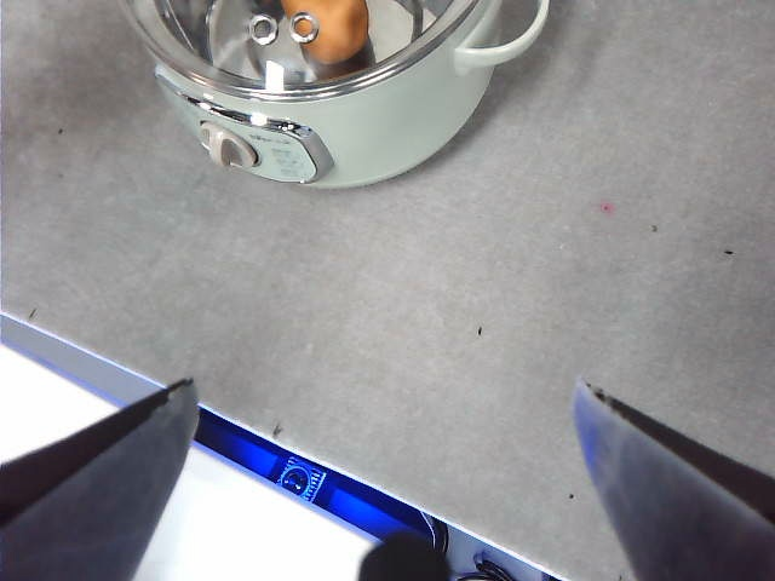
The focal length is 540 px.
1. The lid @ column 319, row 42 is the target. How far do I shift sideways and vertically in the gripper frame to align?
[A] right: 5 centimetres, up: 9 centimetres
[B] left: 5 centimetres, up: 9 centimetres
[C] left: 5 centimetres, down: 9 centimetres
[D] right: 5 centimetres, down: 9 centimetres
[B]
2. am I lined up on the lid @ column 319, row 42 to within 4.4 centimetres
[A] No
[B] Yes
[A]
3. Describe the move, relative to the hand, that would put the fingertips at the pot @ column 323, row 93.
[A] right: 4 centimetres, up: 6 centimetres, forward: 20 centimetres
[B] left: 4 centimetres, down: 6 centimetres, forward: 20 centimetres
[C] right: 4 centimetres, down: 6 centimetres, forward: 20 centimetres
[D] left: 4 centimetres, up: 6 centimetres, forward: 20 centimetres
[D]
